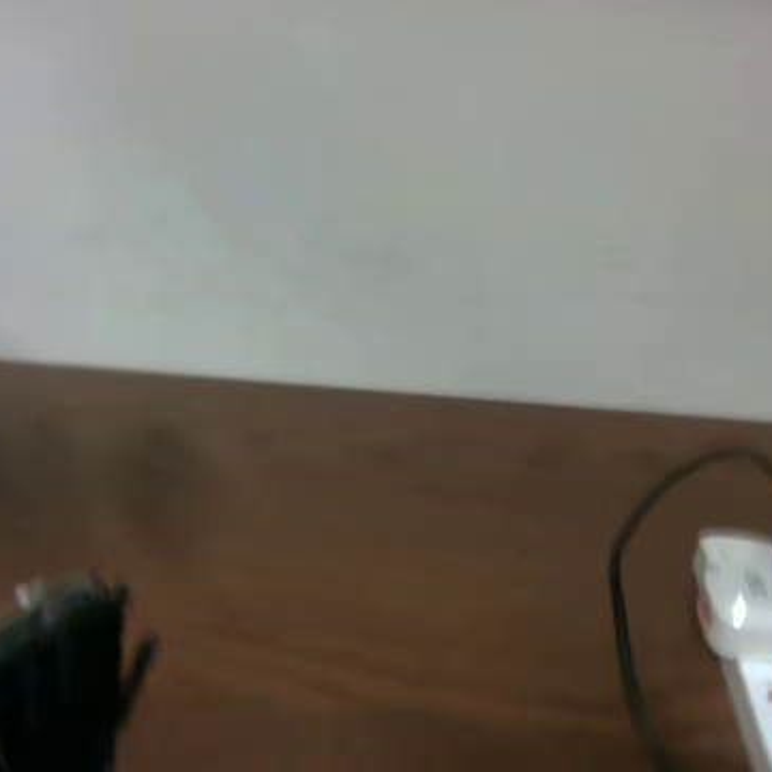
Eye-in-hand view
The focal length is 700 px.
Fingertips to the white plug seen at (751, 603), what's the distance (cm)? Answer: 32.9 cm
